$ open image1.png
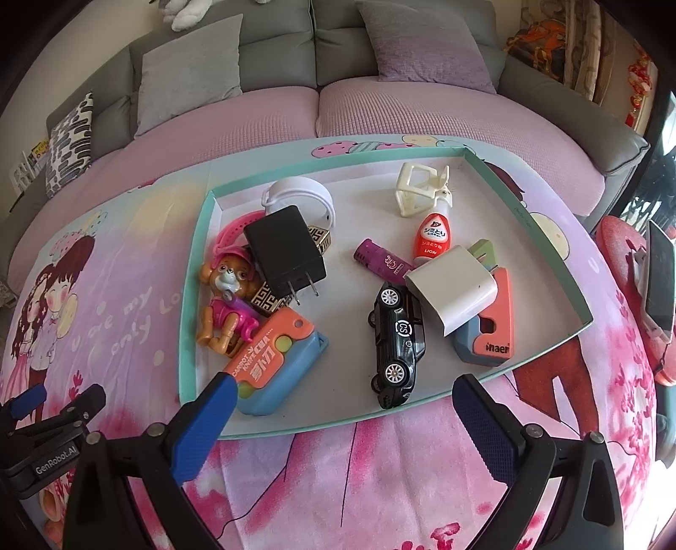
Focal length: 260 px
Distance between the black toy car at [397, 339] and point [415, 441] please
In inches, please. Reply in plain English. I'd say 2.6 in.
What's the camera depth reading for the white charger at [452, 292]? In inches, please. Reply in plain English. Depth: 5.3 in.
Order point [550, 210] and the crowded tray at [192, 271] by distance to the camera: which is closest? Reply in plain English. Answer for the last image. Pretty sure it's the crowded tray at [192, 271].
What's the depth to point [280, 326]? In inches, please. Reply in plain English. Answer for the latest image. Estimated at 6.0 in.
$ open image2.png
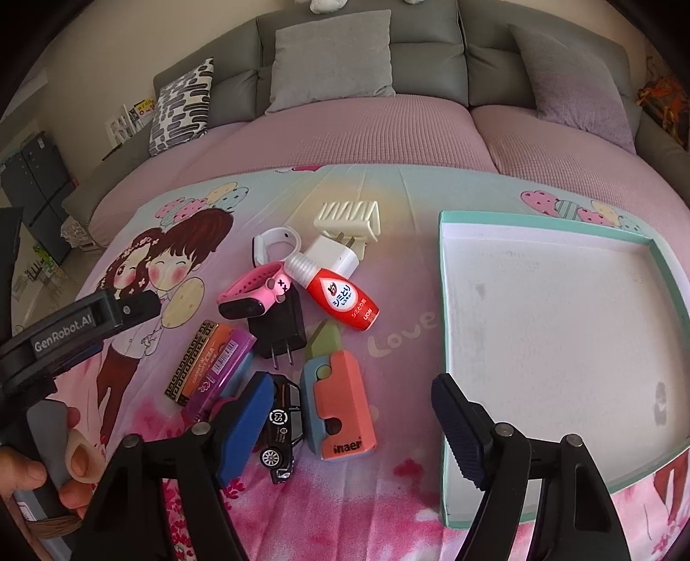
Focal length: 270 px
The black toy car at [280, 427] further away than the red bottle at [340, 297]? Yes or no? No.
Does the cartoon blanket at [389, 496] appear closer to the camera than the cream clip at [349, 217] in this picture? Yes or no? Yes.
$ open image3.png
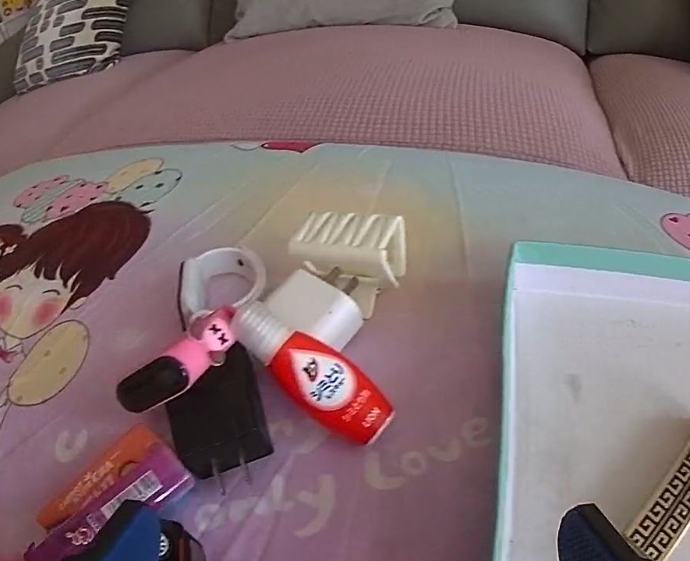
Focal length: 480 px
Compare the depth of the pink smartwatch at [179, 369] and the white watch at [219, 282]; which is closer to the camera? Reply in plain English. The pink smartwatch.
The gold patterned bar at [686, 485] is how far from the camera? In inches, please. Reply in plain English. 5.3 in, roughly.
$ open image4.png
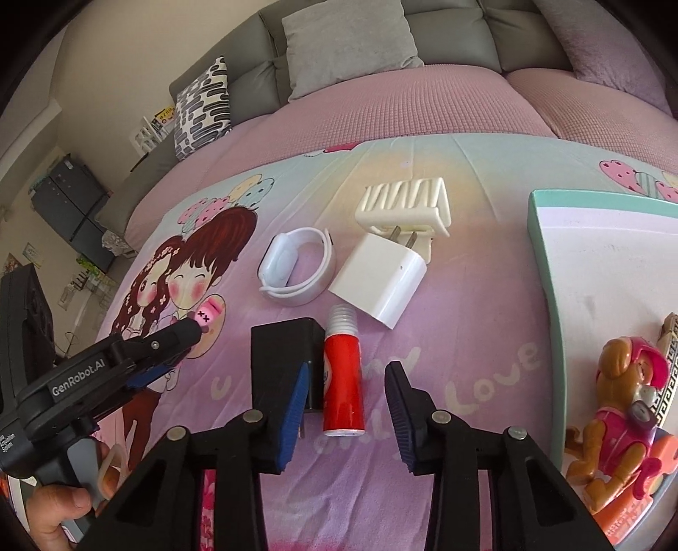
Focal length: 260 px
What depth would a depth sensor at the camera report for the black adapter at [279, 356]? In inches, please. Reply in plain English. 5.3 in or so.
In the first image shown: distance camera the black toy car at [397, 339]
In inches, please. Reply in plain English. Its depth is about 5.3 in.
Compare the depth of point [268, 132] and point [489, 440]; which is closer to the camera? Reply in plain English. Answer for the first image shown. Going with point [489, 440].
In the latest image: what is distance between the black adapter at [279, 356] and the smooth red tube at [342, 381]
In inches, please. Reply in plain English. They're about 1.5 in apart.
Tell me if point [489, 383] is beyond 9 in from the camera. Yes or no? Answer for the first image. No.
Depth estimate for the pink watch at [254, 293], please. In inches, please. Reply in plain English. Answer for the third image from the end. Around 6.9 in.
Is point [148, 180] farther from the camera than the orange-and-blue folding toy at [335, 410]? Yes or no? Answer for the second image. Yes.
